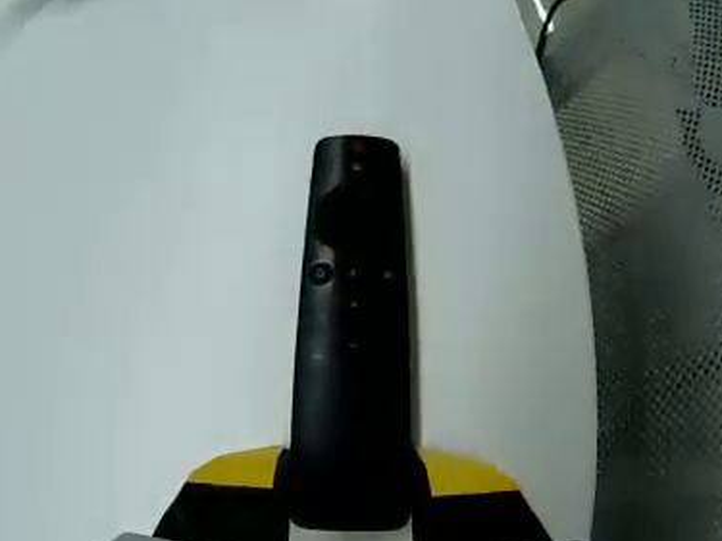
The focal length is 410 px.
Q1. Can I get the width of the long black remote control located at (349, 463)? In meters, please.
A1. Around 0.035 meters across.

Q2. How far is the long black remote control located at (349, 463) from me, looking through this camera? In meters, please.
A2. Roughly 0.105 meters.

